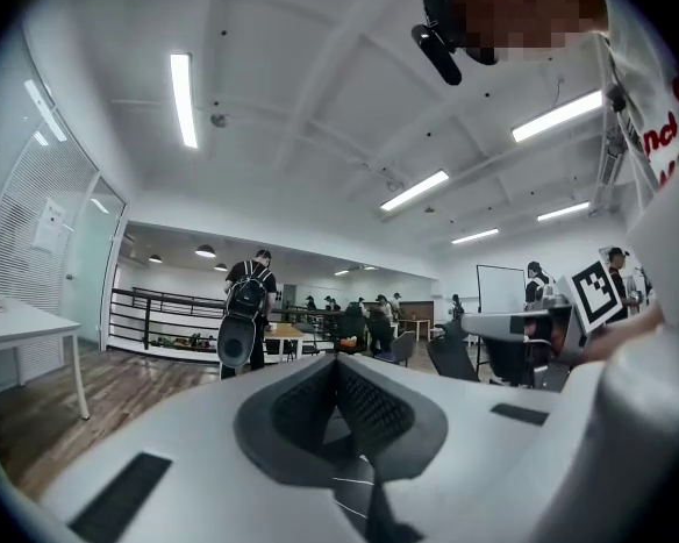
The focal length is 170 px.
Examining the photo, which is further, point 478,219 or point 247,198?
point 478,219

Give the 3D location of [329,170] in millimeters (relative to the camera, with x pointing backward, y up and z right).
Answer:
(-3125, 1971, -180)

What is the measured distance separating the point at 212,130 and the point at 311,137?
1.656 meters

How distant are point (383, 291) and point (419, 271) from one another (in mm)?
1309

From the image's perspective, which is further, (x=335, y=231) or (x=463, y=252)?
(x=463, y=252)

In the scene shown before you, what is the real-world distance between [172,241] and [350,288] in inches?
193.26

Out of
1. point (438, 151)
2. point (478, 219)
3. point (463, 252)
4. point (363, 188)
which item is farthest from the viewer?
point (463, 252)

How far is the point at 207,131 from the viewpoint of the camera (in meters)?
1.973

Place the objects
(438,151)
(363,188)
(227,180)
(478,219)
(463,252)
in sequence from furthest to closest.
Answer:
(463,252), (478,219), (363,188), (227,180), (438,151)

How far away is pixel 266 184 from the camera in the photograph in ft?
10.149

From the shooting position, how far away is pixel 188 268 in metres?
3.253

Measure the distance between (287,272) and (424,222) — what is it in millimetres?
4022

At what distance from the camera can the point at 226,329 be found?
1340mm

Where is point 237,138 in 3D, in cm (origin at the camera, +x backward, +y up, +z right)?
(-223.6, 222.0, -167.4)

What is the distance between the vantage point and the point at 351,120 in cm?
216.8

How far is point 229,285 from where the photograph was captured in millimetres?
1600

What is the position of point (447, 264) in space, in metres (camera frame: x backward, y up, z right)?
(-5.360, 0.225, 3.573)

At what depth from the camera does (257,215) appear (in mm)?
2947

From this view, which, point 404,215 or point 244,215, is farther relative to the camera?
point 404,215

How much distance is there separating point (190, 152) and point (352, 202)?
356.9cm

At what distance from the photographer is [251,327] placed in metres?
1.453

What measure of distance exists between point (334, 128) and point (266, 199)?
5.768ft

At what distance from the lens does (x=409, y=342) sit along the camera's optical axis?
7.374 feet
